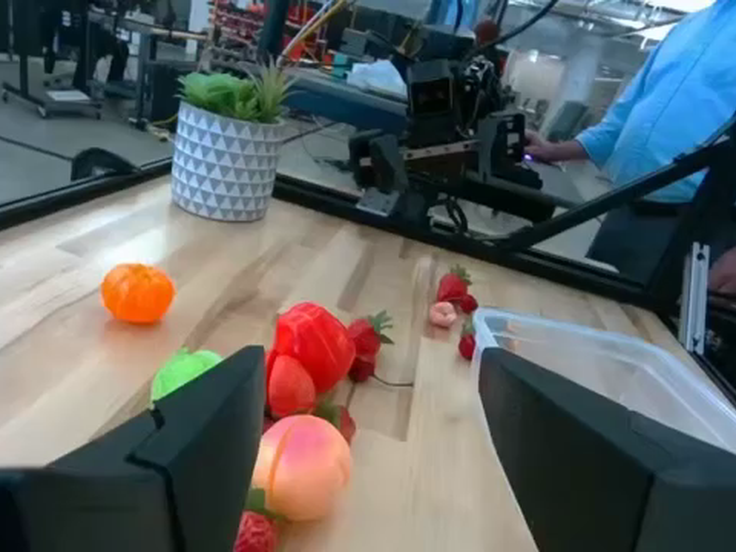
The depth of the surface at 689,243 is 76 cm.
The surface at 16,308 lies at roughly 35 cm from the camera.
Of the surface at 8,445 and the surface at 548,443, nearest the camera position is the surface at 548,443.
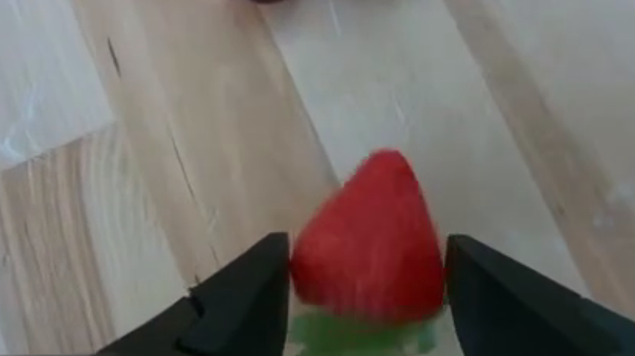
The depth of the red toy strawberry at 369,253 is 10 cm.
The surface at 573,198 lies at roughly 12 cm from the camera.
